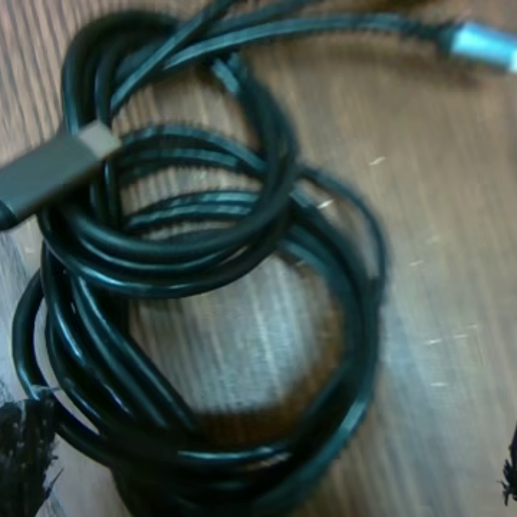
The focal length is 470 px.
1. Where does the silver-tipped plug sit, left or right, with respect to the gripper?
right
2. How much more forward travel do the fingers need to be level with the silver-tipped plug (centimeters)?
8.9cm
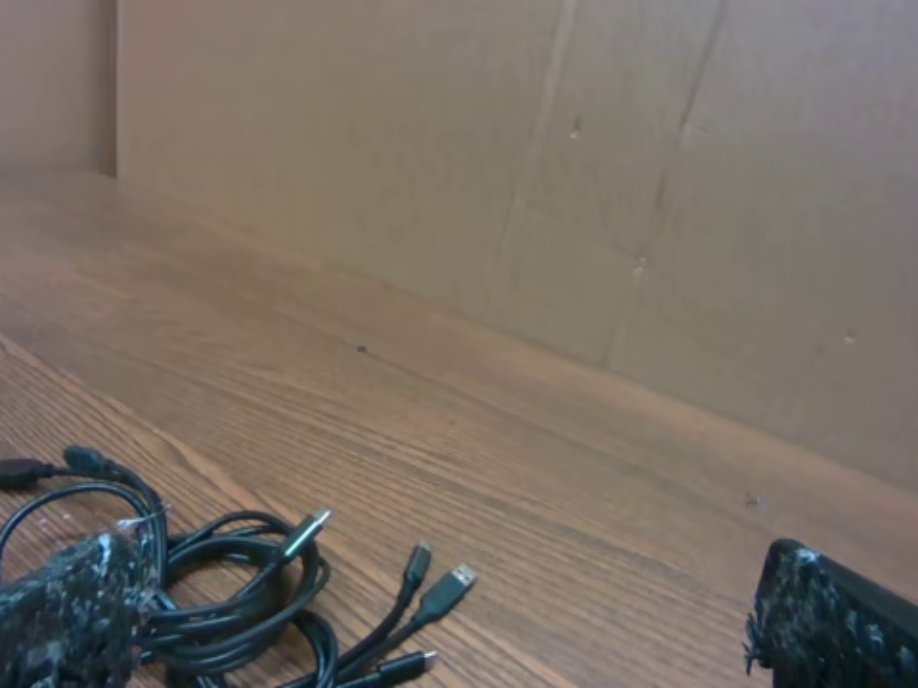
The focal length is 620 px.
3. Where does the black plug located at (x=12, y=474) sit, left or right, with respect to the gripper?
left
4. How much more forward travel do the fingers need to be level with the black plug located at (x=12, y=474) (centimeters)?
21.2cm
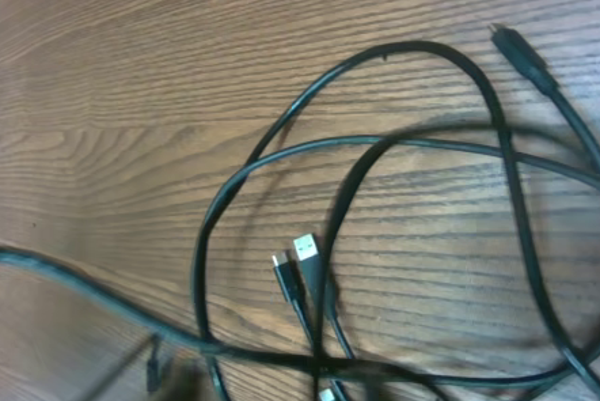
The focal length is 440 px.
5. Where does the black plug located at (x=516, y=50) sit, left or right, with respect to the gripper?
right
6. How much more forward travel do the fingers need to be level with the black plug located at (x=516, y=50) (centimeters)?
12.9cm
